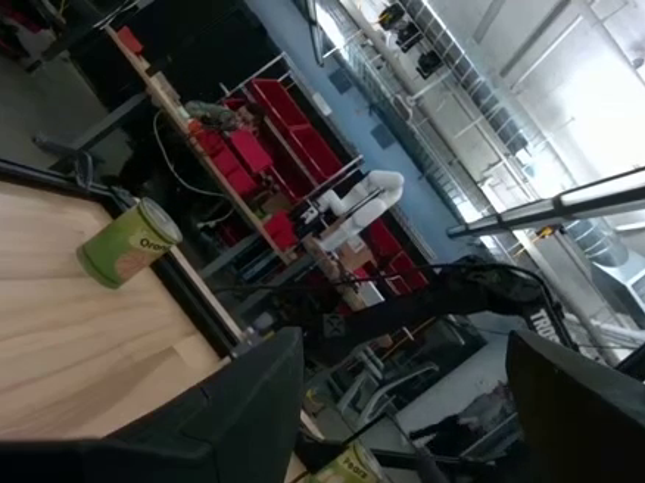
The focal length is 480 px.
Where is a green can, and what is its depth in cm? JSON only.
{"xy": [137, 237], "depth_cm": 56.5}
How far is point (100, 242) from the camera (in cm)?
56.6
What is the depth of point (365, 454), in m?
0.69
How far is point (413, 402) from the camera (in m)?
4.18
